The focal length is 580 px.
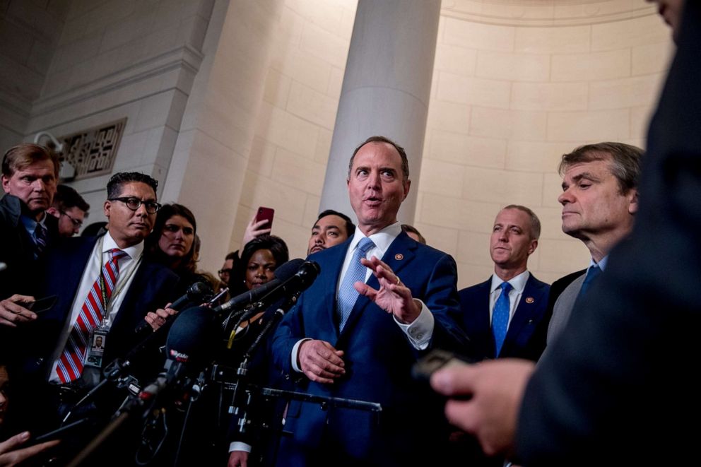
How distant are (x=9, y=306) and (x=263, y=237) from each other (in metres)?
1.58

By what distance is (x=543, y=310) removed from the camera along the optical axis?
133 inches

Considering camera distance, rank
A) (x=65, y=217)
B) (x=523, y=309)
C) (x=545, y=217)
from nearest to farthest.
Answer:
(x=523, y=309) → (x=65, y=217) → (x=545, y=217)

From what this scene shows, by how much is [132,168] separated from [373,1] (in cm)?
315

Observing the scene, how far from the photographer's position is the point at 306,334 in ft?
7.54

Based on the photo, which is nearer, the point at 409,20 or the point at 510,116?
the point at 409,20

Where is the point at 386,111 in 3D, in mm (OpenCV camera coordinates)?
(299, -1023, 4871)

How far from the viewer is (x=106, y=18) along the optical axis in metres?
8.09

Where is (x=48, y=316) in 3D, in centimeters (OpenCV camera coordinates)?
(-147, 41, 283)

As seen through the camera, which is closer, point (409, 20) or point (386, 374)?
point (386, 374)

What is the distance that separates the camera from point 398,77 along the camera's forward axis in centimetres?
499

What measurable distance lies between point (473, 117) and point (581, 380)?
7.47 metres

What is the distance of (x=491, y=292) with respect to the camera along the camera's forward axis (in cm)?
375

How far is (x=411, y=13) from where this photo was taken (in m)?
5.20

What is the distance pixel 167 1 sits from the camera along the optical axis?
7.41 meters

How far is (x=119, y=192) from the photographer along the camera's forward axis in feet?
11.0

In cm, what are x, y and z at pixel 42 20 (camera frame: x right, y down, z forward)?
(-446, -308, 843)

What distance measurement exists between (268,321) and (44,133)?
20.1ft

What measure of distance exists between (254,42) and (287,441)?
5733 millimetres

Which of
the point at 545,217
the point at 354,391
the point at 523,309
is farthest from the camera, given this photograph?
the point at 545,217

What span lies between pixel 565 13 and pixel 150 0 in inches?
218

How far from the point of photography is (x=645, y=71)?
712cm

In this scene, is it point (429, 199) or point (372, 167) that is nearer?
point (372, 167)
